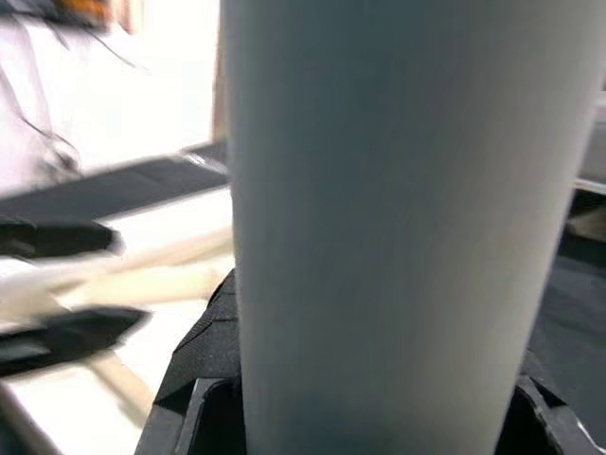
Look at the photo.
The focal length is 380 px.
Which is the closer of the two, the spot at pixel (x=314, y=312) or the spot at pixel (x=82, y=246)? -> the spot at pixel (x=314, y=312)
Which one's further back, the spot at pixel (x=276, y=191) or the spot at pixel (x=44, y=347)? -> the spot at pixel (x=44, y=347)
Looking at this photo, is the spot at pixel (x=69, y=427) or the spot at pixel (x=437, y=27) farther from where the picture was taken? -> the spot at pixel (x=69, y=427)
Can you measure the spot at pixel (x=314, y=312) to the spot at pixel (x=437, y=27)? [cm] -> 3.4 cm
